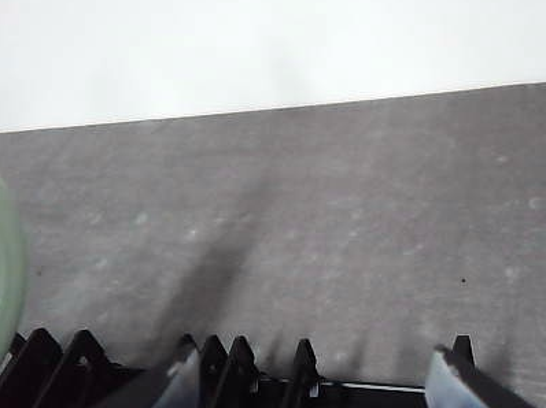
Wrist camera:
The image puts the spot at pixel (122, 269) at a depth of 66.1 centimeters.
The spot at pixel (340, 397) sits 45.3 centimeters from the camera.
The image puts the spot at pixel (520, 132) at a depth of 62.9 centimeters.
From the look of it, the spot at pixel (307, 65) is 76.0 centimeters from the camera.
The nearer to the camera, of the spot at pixel (299, 169) and the spot at pixel (301, 312), is the spot at pixel (301, 312).
